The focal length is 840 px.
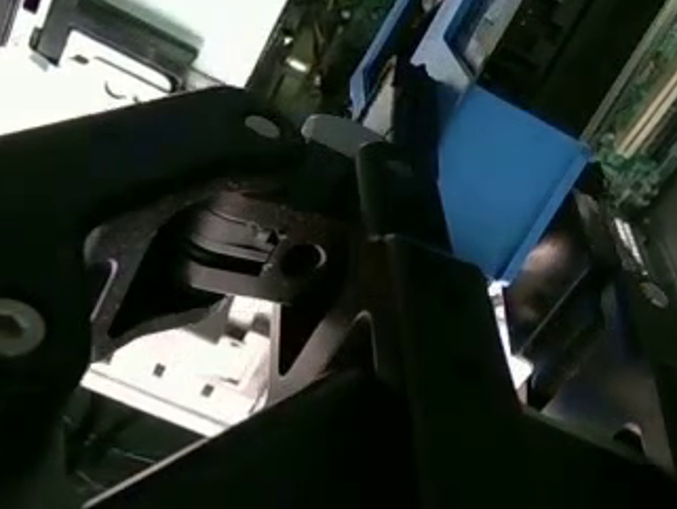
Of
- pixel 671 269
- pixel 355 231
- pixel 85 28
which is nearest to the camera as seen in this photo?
pixel 355 231

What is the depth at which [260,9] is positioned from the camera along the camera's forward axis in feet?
1.084

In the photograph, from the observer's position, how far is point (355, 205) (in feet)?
0.366

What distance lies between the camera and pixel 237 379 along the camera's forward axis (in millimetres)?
635

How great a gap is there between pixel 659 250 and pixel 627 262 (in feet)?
1.219

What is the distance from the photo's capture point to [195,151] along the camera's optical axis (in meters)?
0.099

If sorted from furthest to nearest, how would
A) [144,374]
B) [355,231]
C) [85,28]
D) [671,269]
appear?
[144,374] > [671,269] > [85,28] > [355,231]

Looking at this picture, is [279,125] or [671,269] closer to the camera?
[279,125]

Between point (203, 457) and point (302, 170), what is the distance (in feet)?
0.166

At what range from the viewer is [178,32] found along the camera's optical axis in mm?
339

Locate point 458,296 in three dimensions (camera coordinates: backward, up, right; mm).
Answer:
(-91, -5, 13)

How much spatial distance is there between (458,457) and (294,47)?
416 millimetres

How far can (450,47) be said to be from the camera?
14.6 cm

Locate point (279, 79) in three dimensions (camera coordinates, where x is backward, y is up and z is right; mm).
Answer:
(-450, 94, -31)

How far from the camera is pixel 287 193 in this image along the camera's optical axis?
110mm

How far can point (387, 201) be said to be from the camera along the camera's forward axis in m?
0.107

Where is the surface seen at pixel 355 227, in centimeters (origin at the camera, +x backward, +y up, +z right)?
(-10.9, 0.4, 0.2)

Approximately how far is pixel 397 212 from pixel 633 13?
0.059m

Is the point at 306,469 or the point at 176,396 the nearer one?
the point at 306,469

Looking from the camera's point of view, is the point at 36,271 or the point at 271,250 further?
the point at 271,250

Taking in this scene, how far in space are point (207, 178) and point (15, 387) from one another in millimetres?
38

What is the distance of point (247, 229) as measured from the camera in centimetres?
10.8

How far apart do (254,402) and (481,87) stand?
1.848 feet
